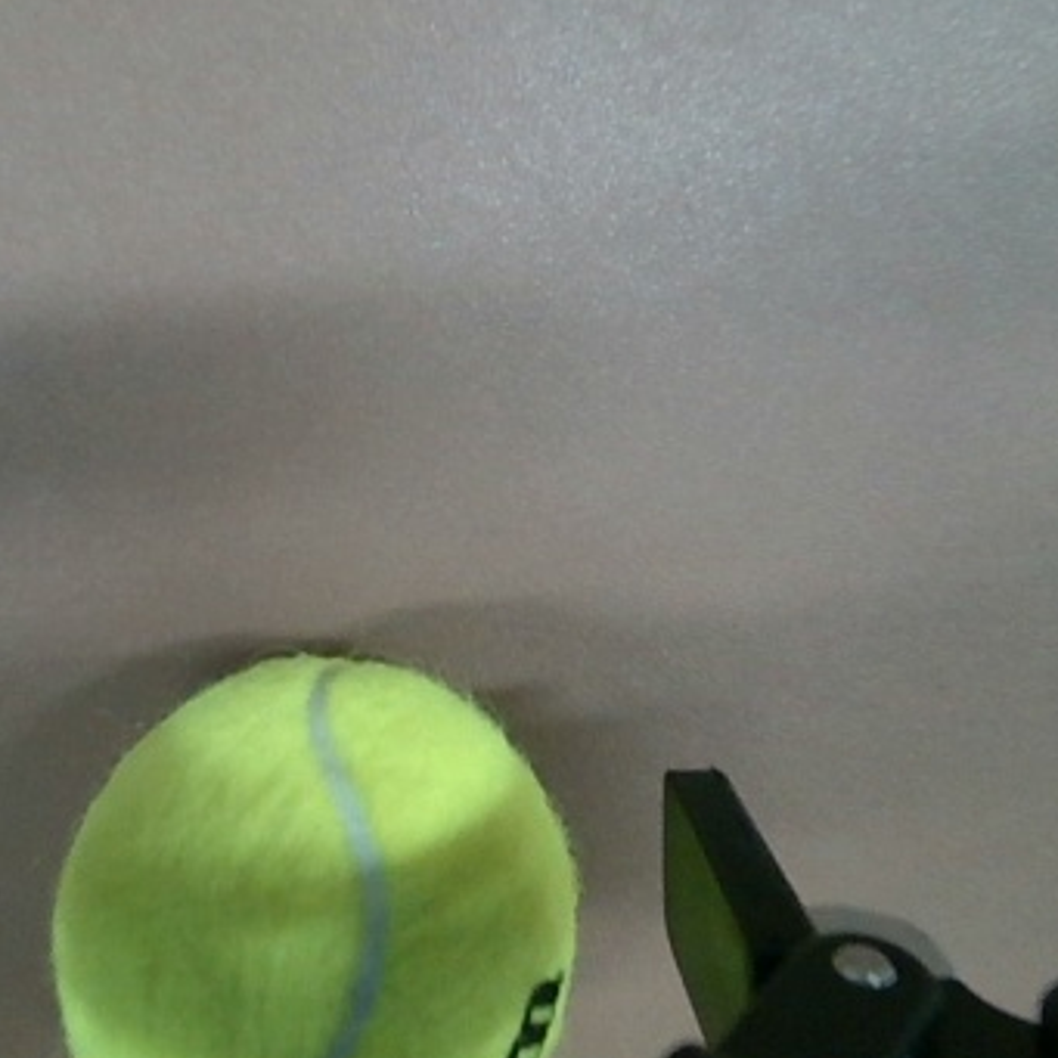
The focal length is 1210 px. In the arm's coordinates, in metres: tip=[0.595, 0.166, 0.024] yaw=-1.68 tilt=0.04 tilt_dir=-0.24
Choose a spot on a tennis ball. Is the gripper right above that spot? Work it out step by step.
Tennis ball: pixel (318, 895)
Spot straight below the gripper: (313, 801)
Gap right in the image: about 0.002 m
Gap up in the image: about 0.004 m
Image right, in the arm's axes = (cos(yaw), sin(yaw)) = (cos(-1.68), sin(-1.68)) = (-0.109, -0.994)
Image up, in the arm's axes = (-sin(yaw), cos(yaw)) = (0.994, -0.109)
Move = gap right * image right + gap up * image up = 0.002 * (-0.109, -0.994) + 0.004 * (0.994, -0.109) = (0.004, -0.002) m
Target = tip + move = (0.595, 0.166) + (0.004, -0.002) = (0.599, 0.164) m
Distance to move = sqrt(0.004^2 + (-0.002)^2) = 0.004 m
Lined up (within 0.02 m)? 0.004 < 0.02, so yes
